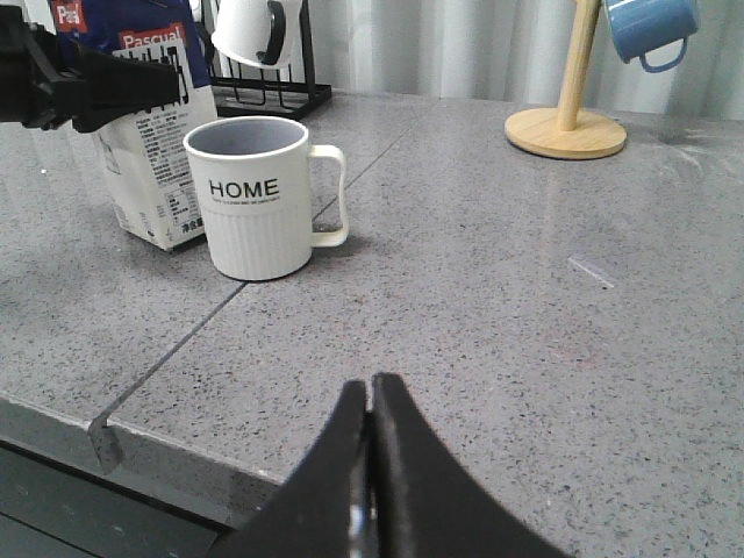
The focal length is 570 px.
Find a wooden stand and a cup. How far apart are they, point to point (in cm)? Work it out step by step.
Wooden stand: at (564, 133), depth: about 61.8 cm
Cup: at (249, 162), depth: about 35.7 cm
Gap across the image: about 29.5 cm
Depth gap = 61.8 - 35.7 = 26.1 cm
Straight-line distance = sqrt(gap across the image^2 + depth gap^2) = sqrt(29.5^2 + 26.1^2) = 39.4 cm
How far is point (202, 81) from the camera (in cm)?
40.3
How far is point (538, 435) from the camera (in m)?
0.29
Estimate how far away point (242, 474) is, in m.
0.28
